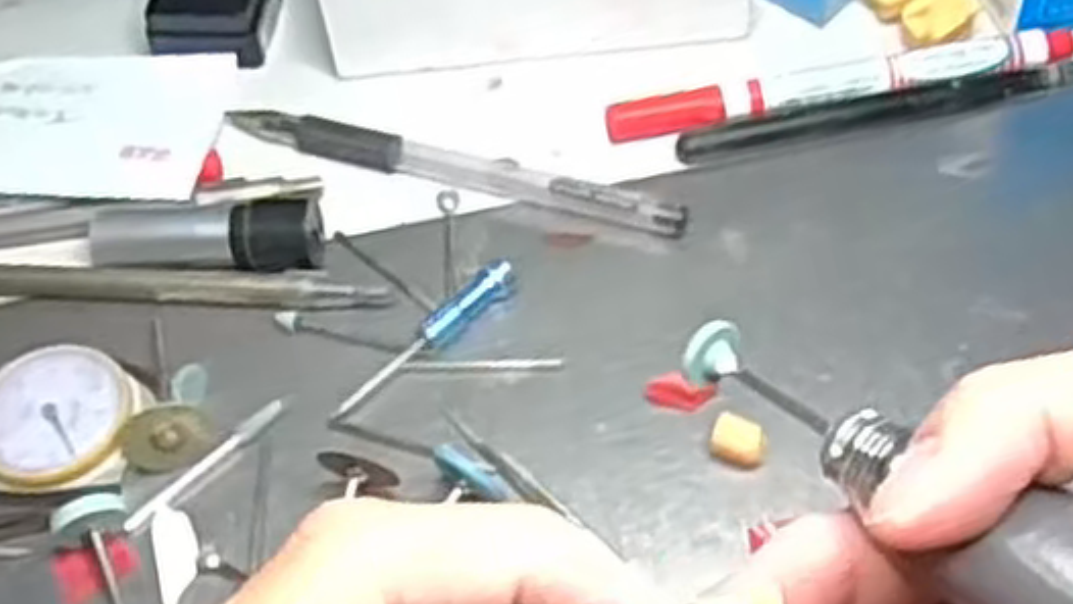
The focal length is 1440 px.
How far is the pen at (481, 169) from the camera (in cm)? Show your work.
Opposite edges: (226, 115), (686, 222)
True size across the view ≈ 13.1 cm
Apparent size = √((686 − 226)² + (222 − 115)²) = 472 px
Depth = focal length × true size ÷ apparent size = 1440 × 13.1 ÷ 472 = 40.0 cm
